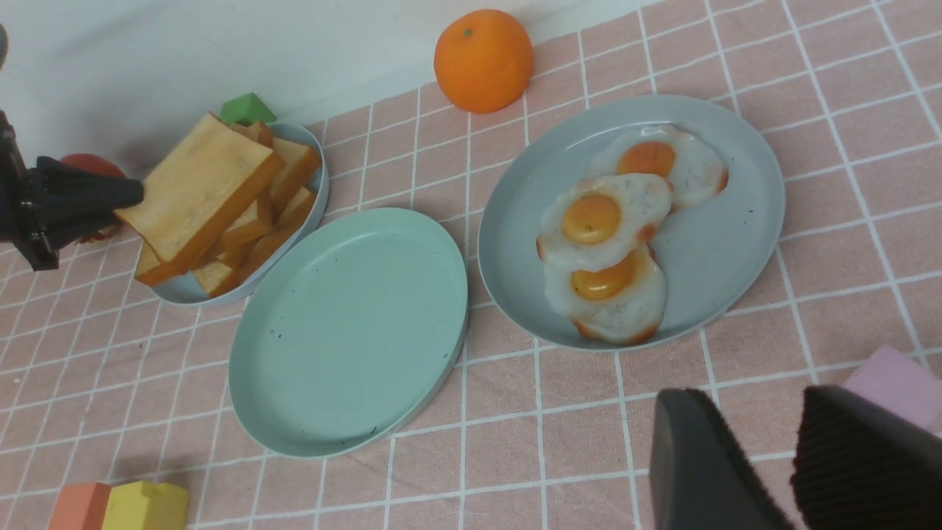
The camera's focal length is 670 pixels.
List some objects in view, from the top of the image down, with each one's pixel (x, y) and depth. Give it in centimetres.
orange fruit: [483, 60]; 48.7 cm
green block: [248, 109]; 61.4 cm
fried egg: [696, 173]; 41.1 cm
fried egg: [593, 225]; 40.6 cm
gray plate: [710, 253]; 38.8 cm
gray plate: [184, 290]; 56.3 cm
fried egg: [624, 302]; 38.6 cm
mint green plate: [355, 330]; 46.6 cm
pink block: [890, 379]; 28.5 cm

